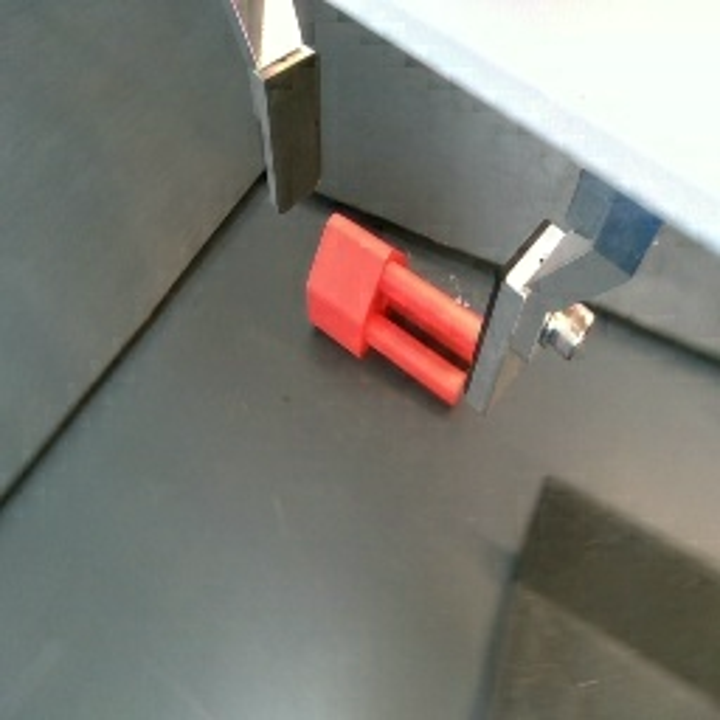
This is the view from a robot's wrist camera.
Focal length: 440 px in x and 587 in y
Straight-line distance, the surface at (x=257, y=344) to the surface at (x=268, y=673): 14.6 cm.
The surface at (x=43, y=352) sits 25.1 cm from the camera.
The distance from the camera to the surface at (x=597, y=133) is 6.2 cm.
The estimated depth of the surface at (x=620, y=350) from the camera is 27.1 cm.
